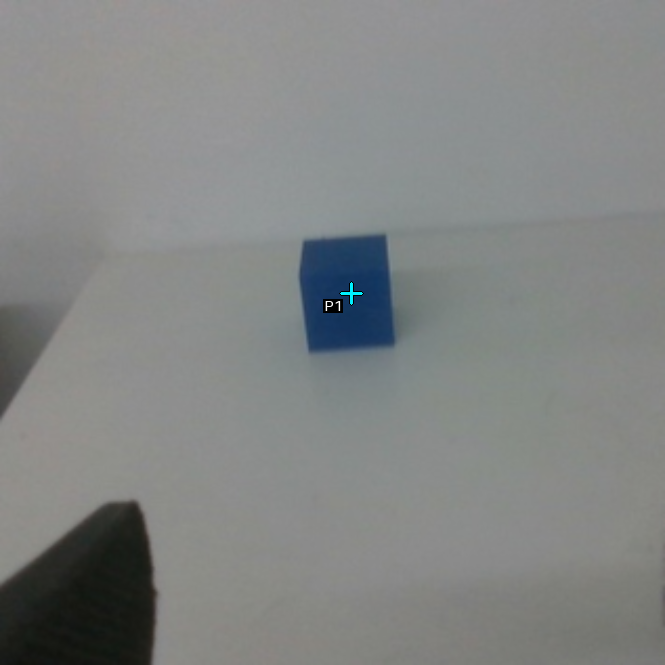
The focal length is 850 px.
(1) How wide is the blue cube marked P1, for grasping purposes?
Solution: Just about 0.05 meters.
